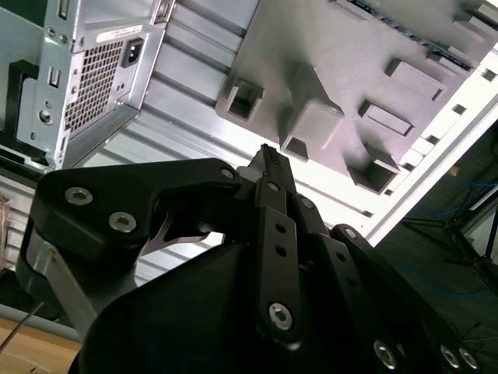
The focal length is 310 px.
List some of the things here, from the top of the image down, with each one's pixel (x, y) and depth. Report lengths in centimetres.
gray metal plate: [350, 58], 30.4 cm
silver metal computer case: [73, 72], 17.0 cm
black metal stand: [484, 265], 103.9 cm
black metal stand: [283, 291], 7.2 cm

